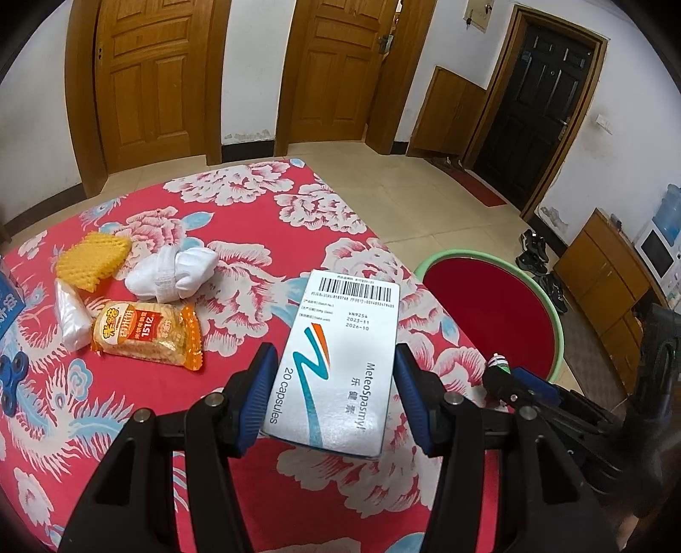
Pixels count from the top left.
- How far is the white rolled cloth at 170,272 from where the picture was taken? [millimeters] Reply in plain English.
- The photo places the white rolled cloth at 170,272 at a depth of 162 mm.
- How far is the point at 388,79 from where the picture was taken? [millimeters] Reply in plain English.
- The photo places the point at 388,79 at a depth of 1581 mm.
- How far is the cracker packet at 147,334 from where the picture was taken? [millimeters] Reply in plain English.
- The photo places the cracker packet at 147,334 at a depth of 143 mm.
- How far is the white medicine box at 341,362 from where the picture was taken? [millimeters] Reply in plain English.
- The photo places the white medicine box at 341,362 at a depth of 108 mm.
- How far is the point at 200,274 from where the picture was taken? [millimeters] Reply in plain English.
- The photo places the point at 200,274 at a depth of 165 mm.
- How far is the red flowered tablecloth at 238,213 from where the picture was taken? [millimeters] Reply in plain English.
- The photo places the red flowered tablecloth at 238,213 at a depth of 276 mm.
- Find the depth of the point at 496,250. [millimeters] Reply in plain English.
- The point at 496,250 has a depth from the camera of 1375 mm.
